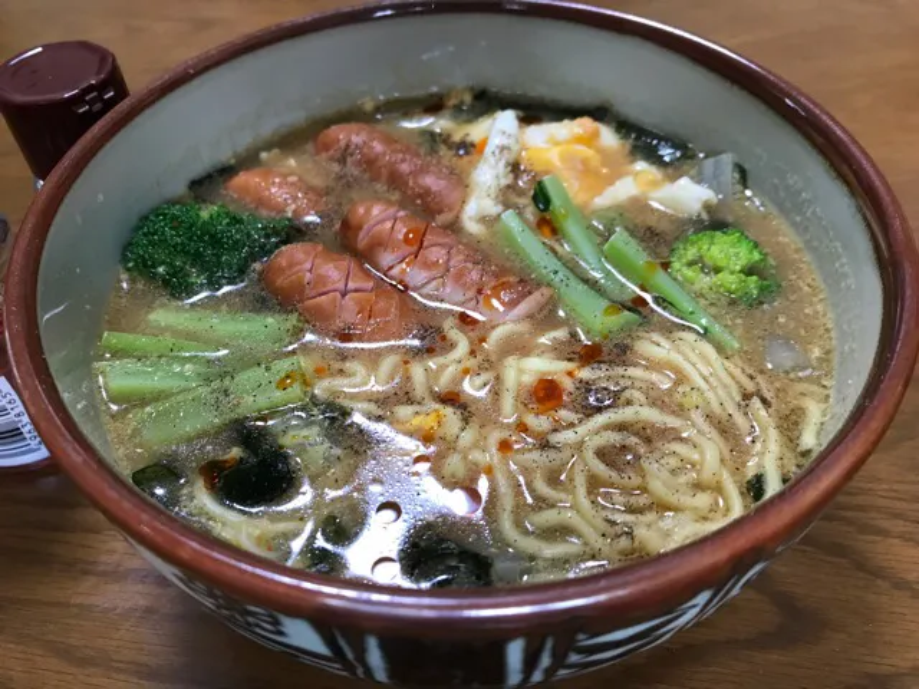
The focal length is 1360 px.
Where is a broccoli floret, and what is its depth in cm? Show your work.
Pixel: (200, 246)
Opposite edges: (122, 256), (290, 236)
Apparent span = sqrt((290 - 122)^2 + (256 - 236)^2) = 169 px
Physical span: about 4.4 cm
Depth = focal length * physical span / apparent span = 1360 * 4.4 / 169 = 35.4 cm
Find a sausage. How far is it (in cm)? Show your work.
Pixel: (437, 263)
Opposite edges: (345, 218), (536, 312)
Apparent span = sqrt((536 - 345)^2 + (312 - 218)^2) = 213 px
Physical span: about 5.5 cm
Depth = focal length * physical span / apparent span = 1360 * 5.5 / 213 = 35.1 cm
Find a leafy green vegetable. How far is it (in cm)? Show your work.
Pixel: (220, 402)
Opposite edges: (135, 431), (303, 375)
Apparent span = sqrt((303 - 135)^2 + (431 - 375)^2) = 177 px
Physical span: about 4.2 cm
Depth = focal length * physical span / apparent span = 1360 * 4.2 / 177 = 32.3 cm
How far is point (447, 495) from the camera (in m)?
0.307
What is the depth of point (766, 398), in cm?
32.1
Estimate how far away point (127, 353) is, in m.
0.334
